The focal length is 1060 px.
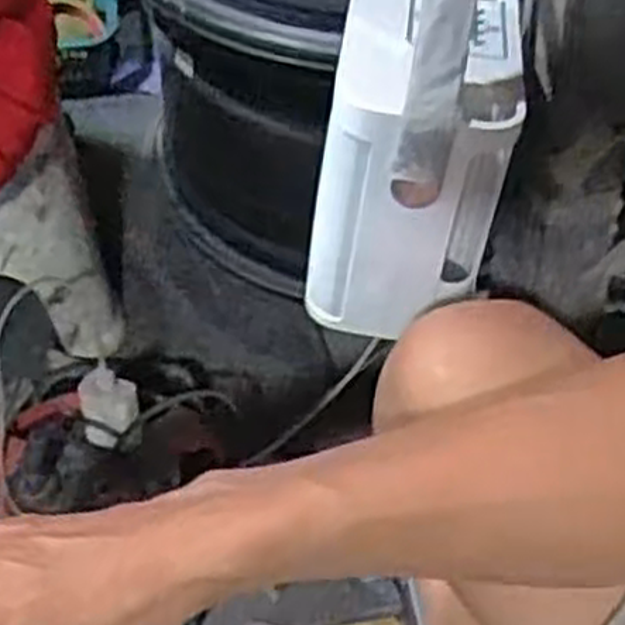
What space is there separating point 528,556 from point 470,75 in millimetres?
259

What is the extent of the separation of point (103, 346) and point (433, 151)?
0.52 m

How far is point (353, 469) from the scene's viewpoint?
1.387 feet

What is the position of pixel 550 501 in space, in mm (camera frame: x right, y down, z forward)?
(90, 72, 400)

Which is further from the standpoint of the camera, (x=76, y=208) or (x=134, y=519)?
(x=76, y=208)

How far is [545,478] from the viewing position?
398 millimetres

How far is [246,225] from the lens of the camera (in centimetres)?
100.7

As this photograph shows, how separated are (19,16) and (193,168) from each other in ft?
1.05

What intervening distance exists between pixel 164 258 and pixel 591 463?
68.9 centimetres

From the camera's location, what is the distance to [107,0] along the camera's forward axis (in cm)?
116.9

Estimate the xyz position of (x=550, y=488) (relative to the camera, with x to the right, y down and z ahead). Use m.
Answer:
(0.090, 0.067, 0.398)

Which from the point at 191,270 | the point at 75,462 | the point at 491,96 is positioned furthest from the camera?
the point at 191,270

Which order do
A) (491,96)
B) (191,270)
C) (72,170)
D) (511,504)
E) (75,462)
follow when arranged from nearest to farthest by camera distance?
(511,504) → (491,96) → (75,462) → (72,170) → (191,270)

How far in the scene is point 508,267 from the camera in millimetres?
654

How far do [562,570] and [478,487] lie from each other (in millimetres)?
50

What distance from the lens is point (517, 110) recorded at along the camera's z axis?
531 mm

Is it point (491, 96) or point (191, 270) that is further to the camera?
point (191, 270)

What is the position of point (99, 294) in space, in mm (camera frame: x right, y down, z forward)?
(-182, -16, 928)

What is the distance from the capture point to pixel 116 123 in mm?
1152

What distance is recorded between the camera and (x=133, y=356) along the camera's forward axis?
944mm

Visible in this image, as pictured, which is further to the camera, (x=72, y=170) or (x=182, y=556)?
(x=72, y=170)

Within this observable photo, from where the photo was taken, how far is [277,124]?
0.88 meters

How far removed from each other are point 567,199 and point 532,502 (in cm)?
25.8
